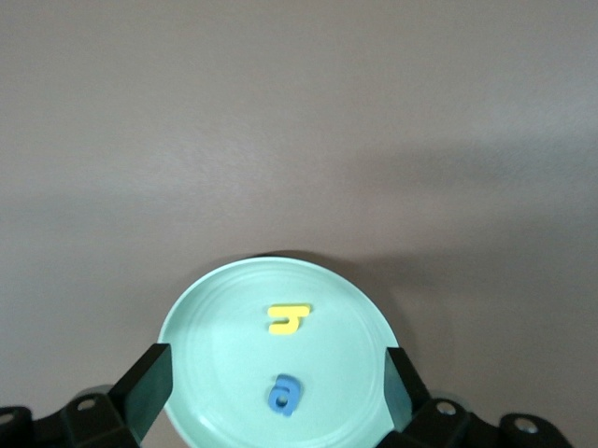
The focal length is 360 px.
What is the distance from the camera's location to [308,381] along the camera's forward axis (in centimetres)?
30.7

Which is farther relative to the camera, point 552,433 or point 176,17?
point 176,17

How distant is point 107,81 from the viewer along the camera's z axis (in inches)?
11.46

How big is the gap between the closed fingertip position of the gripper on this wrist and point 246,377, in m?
0.169

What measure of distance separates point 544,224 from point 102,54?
37.0cm

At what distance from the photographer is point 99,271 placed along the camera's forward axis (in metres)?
0.318

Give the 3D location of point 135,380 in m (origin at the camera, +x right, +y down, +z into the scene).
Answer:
(-0.055, 0.051, 0.119)

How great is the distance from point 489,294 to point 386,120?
15.8cm

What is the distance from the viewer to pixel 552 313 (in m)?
0.281

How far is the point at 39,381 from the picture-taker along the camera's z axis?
0.343m

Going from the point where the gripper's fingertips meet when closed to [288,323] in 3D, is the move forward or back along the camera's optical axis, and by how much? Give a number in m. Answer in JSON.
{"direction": "forward", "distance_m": 0.130}

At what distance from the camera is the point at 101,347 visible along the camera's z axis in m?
0.330

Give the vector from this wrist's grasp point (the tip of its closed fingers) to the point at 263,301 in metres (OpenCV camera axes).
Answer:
(-0.022, -0.002, 0.136)

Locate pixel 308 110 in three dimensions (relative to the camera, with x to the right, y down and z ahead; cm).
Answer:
(0.5, -9.0, 27.7)

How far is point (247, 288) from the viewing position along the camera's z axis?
299 mm

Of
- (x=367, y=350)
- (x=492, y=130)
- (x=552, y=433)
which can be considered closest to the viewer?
(x=552, y=433)

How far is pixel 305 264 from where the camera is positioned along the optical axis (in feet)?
0.877

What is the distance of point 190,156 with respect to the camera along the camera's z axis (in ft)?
0.962

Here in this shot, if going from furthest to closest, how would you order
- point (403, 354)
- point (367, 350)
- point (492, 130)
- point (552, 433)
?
point (367, 350) > point (492, 130) > point (403, 354) > point (552, 433)

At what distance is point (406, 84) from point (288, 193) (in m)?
0.121

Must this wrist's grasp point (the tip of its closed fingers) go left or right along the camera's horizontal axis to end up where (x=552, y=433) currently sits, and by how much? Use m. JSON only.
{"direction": "right", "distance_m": 0.075}

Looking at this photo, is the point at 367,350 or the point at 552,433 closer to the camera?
the point at 552,433

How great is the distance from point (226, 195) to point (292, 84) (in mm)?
101

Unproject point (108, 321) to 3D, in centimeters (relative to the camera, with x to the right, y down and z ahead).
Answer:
(-17.4, 8.5, 32.5)

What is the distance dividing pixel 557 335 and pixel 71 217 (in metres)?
0.414

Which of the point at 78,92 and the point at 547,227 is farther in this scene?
the point at 78,92

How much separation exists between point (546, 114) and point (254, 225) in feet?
0.763
